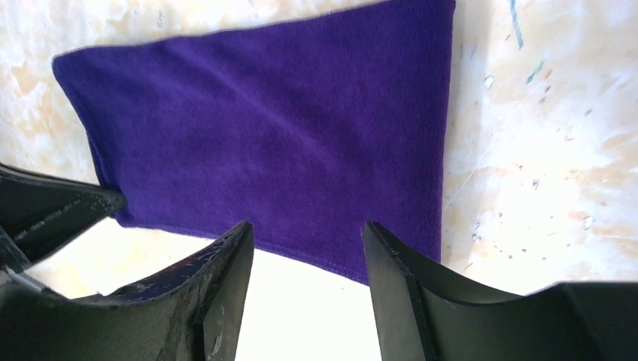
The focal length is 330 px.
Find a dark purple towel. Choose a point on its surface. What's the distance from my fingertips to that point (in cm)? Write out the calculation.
Where the fingertips would meet: pixel (310, 227), depth ≈ 14.9 cm
Dark purple towel: pixel (268, 125), depth ≈ 21.2 cm
Ahead = object depth - fingertip depth = 21.2 - 14.9 = 6.3 cm
Right of the fingertips ≈ -2.9 cm
Down from the fingertips ≈ -5.7 cm
Distance = √(ahead² + right² + down²) = √(6.3² + (-2.9)² + (-5.7)²) = 9.0 cm
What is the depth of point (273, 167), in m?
0.22
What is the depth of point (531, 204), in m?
0.17
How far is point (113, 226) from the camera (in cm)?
30.8
